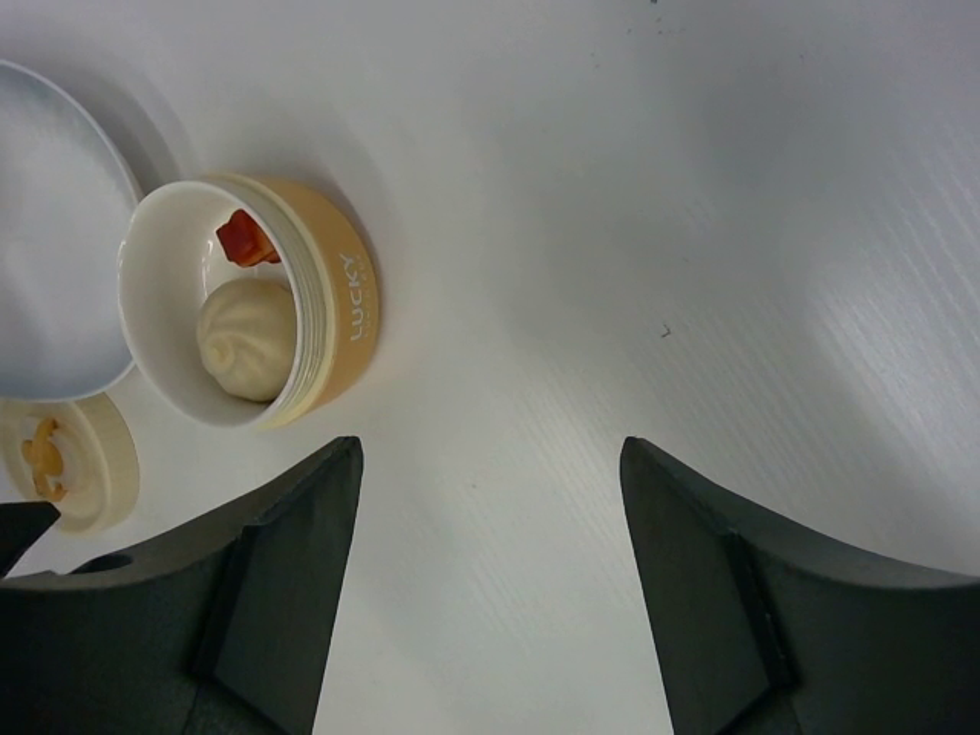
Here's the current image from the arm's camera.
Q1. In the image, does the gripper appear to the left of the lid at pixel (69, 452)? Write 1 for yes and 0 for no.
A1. 0

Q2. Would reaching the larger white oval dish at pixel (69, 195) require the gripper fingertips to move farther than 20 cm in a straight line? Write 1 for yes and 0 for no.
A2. 1

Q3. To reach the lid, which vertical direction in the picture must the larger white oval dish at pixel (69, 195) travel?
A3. down

